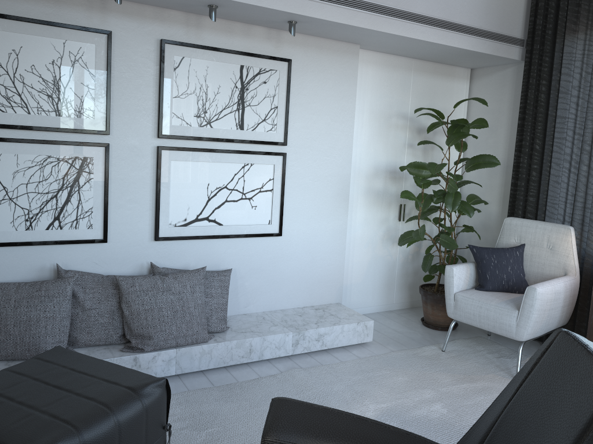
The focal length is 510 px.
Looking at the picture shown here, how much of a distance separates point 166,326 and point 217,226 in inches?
26.7

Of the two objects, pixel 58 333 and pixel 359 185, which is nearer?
pixel 58 333

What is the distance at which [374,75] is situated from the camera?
3.57 m

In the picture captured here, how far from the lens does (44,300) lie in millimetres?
2390

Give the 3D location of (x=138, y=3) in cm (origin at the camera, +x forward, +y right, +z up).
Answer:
(265, -82, 103)

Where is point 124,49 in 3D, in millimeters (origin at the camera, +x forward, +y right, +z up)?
(2646, -889, 785)

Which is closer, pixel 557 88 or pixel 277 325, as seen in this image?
pixel 277 325

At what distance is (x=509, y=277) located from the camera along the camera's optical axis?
3067mm

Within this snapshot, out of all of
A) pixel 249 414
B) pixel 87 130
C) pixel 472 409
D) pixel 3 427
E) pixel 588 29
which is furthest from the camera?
pixel 588 29

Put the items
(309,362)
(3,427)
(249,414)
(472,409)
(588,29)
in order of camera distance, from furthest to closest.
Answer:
(588,29)
(309,362)
(472,409)
(249,414)
(3,427)

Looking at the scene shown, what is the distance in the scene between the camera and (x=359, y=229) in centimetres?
367

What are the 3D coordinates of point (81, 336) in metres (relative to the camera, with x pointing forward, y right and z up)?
(2.50, -1.05, -0.66)

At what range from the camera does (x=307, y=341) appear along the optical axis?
296 centimetres

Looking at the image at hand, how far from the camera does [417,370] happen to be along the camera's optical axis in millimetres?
2845

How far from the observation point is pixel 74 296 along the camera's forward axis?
99.4 inches

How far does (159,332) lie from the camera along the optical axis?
99.5 inches

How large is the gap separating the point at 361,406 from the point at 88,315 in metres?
1.39

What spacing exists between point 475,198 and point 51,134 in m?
2.81

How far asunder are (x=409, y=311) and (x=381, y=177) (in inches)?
42.0

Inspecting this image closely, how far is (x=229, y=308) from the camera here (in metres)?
3.12

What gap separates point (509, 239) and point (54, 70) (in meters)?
2.84

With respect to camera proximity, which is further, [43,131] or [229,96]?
[229,96]

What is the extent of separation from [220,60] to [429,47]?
1.38 metres
